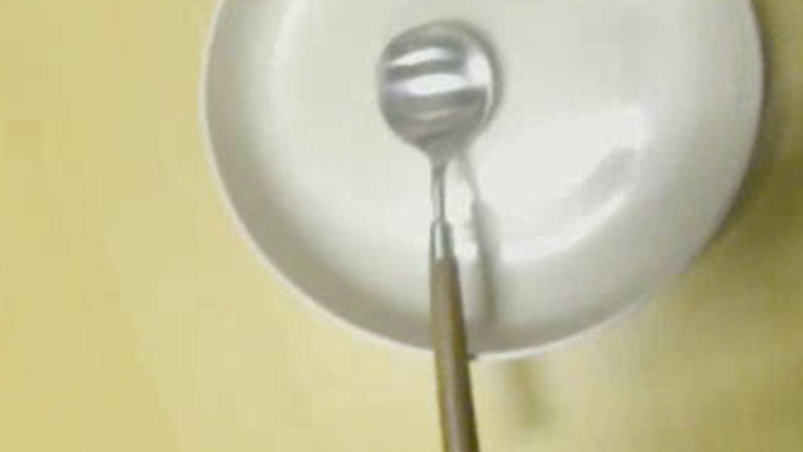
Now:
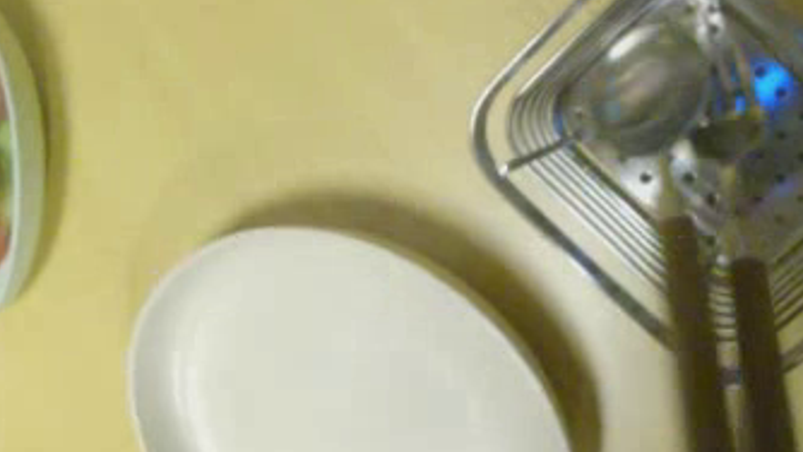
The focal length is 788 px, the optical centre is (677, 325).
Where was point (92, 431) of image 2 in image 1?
[117, 26]
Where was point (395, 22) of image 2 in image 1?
out of view
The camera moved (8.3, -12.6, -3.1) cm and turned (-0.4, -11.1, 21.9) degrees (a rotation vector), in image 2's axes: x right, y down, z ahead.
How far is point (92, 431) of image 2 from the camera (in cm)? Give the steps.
Match in image 1: (117, 26)
Lens distortion: too large to triangulate
Depth ≈ 33.7 cm
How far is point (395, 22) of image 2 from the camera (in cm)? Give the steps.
Match in image 1: out of view, so can't triangulate
Depth ≈ 26.3 cm
